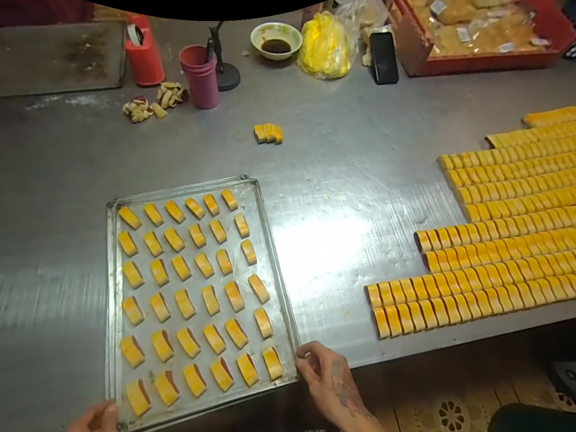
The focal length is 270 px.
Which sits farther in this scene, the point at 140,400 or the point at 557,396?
the point at 557,396

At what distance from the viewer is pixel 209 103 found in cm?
78.3

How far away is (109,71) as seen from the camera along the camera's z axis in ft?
2.706

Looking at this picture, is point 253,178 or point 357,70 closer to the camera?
point 253,178

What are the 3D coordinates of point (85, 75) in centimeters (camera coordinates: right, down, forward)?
(-62.6, -43.4, 81.3)

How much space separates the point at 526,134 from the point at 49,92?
1.410 meters

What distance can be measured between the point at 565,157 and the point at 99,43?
1.443m

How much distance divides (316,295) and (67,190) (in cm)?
66.7

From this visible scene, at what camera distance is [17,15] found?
1450mm

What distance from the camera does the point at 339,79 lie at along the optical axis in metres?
0.889

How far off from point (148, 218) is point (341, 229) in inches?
18.00

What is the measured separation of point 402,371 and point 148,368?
1143 millimetres

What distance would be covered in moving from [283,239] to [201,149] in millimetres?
340

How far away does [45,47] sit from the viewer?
0.834 meters

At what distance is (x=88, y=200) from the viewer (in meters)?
0.650

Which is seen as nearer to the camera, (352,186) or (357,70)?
(352,186)

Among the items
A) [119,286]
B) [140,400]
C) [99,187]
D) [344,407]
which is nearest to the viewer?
[344,407]

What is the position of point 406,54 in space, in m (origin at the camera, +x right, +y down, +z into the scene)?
(0.387, -0.531, 0.898)

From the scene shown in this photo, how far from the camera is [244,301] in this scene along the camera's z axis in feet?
1.828

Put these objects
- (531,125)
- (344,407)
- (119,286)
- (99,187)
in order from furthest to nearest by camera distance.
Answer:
(531,125) → (99,187) → (119,286) → (344,407)

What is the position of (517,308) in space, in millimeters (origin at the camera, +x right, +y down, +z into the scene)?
(503, 204, 592)

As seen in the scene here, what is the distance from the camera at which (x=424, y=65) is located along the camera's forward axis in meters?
0.868

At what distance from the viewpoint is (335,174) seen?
74.1cm
